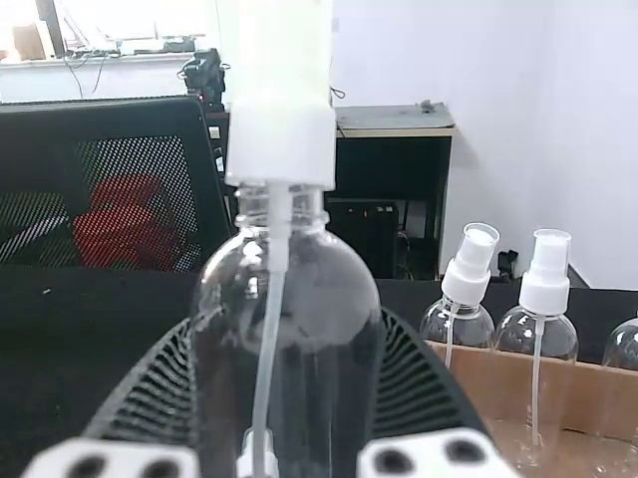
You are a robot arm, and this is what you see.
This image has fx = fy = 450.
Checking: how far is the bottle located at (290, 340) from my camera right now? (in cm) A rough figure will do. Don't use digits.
ten centimetres
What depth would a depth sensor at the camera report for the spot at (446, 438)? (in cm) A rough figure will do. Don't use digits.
eight centimetres
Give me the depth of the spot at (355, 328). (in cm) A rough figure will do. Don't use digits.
ten centimetres
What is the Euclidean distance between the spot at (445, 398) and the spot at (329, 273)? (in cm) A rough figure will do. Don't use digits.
three centimetres
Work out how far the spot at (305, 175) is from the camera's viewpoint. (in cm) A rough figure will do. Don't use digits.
ten centimetres
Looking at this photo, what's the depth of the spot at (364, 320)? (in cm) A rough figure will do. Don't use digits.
ten centimetres
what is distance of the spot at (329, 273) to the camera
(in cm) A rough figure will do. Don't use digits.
ten centimetres
